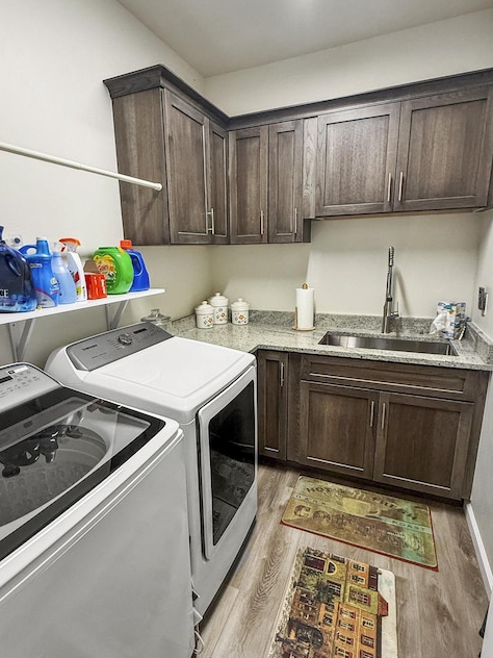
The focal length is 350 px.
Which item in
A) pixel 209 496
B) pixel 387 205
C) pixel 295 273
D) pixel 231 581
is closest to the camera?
pixel 209 496

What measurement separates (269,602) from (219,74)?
3291mm

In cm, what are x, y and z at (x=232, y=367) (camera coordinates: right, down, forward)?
(-7, 17, 155)

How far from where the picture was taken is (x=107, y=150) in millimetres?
1835

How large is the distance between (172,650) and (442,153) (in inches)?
101

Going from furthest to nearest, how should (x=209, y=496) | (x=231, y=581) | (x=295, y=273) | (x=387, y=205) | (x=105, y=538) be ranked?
1. (x=295, y=273)
2. (x=387, y=205)
3. (x=231, y=581)
4. (x=209, y=496)
5. (x=105, y=538)

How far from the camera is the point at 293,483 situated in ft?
7.53

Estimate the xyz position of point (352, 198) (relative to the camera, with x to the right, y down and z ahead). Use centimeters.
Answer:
(64, -81, 222)

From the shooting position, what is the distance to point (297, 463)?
2376mm

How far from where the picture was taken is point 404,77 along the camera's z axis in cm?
225

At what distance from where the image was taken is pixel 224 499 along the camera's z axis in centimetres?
150

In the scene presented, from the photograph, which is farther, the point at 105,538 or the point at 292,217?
the point at 292,217

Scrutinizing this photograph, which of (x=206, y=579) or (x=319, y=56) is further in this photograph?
(x=319, y=56)

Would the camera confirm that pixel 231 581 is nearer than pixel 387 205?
Yes

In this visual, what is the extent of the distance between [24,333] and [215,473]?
0.96 m

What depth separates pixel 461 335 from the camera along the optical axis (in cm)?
226

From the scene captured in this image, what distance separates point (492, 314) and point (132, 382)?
5.80 feet

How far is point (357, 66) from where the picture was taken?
232cm

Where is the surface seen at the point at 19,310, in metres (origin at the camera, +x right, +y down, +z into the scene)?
(-0.83, -0.07, 1.24)

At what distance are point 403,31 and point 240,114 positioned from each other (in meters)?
1.10

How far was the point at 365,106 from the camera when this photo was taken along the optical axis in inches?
82.9

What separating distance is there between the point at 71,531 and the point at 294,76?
9.38 ft

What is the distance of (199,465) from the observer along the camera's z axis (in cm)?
126
